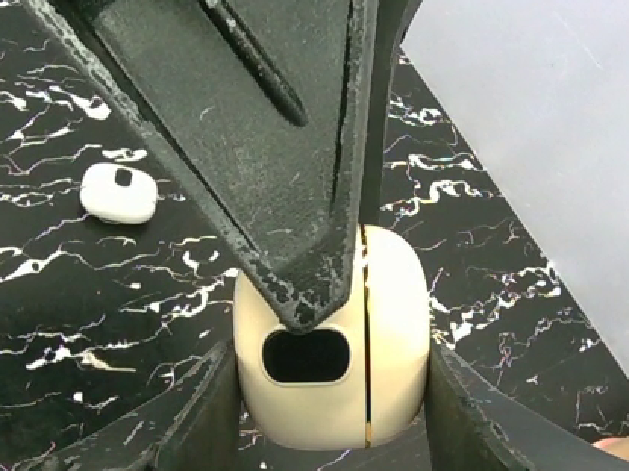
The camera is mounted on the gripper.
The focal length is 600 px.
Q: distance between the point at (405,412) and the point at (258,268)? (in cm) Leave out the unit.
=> 5.5
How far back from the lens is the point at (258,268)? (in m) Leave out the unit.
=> 0.103
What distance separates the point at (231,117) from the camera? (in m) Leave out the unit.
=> 0.104
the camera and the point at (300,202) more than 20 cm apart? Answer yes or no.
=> no
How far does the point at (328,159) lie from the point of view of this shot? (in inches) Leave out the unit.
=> 4.0
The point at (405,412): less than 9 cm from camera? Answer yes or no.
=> no
